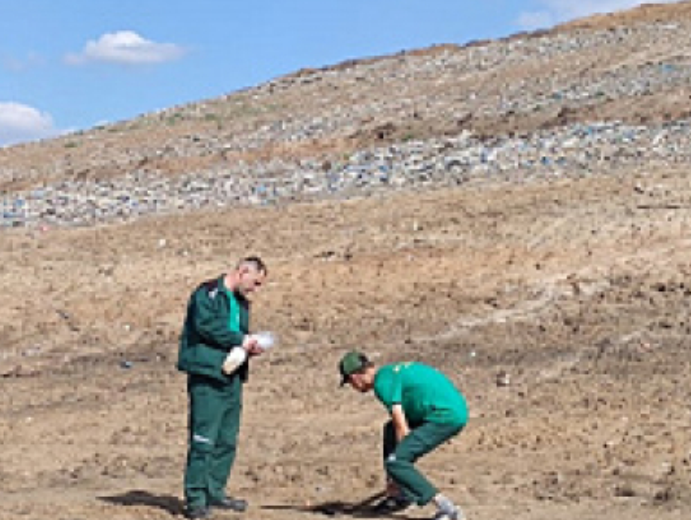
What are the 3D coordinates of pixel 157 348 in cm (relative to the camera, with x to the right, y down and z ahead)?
(-209, 98, 1751)

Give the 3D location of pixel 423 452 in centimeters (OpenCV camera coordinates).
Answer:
(50, 123, 1011)

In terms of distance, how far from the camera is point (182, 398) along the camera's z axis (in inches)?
605

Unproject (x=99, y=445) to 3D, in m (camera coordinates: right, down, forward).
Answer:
(-2.17, 1.64, 13.84)

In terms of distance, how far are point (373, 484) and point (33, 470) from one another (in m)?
3.10

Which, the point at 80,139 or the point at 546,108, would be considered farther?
the point at 80,139

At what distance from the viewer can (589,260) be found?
18131mm

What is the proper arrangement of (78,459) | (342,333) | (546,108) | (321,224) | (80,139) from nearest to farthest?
(78,459)
(342,333)
(321,224)
(546,108)
(80,139)

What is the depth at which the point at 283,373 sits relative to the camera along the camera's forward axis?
16.1 m

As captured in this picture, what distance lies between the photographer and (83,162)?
34.9 m

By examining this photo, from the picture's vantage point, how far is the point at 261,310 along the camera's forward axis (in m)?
18.1

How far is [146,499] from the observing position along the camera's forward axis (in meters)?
11.5

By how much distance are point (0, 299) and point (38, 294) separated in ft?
1.59

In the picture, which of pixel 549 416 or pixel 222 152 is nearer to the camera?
pixel 549 416

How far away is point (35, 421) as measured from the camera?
579 inches

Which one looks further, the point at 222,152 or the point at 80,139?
the point at 80,139

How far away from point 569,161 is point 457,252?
424 cm

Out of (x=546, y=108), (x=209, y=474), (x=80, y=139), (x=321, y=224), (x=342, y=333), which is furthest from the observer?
(x=80, y=139)

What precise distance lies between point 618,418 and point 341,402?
2.82m

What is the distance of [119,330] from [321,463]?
20.5 ft

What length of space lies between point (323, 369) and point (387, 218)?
16.7 ft

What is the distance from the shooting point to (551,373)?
49.1 feet

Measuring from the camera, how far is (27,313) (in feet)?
62.5
